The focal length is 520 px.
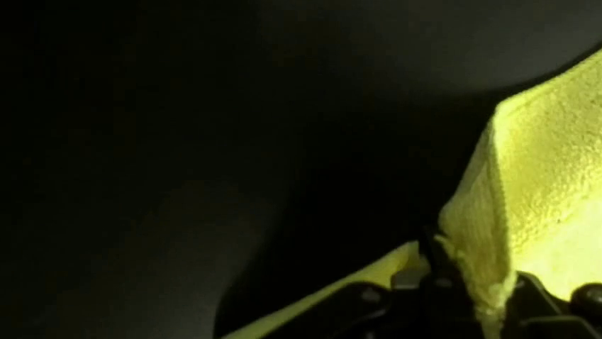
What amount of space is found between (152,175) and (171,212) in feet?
0.054

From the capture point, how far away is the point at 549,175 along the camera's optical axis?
198 mm

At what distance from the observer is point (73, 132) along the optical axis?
207 mm

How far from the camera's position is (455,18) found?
19.9 cm

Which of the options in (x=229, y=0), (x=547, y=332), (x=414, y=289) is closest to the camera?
(x=547, y=332)

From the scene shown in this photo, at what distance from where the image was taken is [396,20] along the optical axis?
199mm

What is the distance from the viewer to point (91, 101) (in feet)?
0.672

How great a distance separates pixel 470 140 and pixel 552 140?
3.2 centimetres

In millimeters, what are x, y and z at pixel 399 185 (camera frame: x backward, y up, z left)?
(-208, -6, -40)

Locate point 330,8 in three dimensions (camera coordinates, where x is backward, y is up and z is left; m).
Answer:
(-0.198, 0.061, -0.012)

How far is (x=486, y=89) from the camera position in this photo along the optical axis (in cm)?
20.2

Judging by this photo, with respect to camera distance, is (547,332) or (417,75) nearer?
(547,332)

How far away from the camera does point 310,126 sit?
0.205 meters

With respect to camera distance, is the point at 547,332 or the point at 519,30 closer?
the point at 547,332

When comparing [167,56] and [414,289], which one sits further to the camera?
[167,56]

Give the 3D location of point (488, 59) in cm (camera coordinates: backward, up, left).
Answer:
(-20.0, 4.4, -7.4)

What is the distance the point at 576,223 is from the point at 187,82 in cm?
16.2

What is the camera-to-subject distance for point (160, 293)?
220 millimetres

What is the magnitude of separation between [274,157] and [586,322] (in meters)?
0.133

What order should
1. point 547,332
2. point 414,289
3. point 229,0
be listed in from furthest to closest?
point 229,0, point 414,289, point 547,332

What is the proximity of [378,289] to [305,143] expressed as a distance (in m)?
0.095

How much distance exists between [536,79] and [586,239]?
0.068 meters

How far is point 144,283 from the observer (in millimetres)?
219
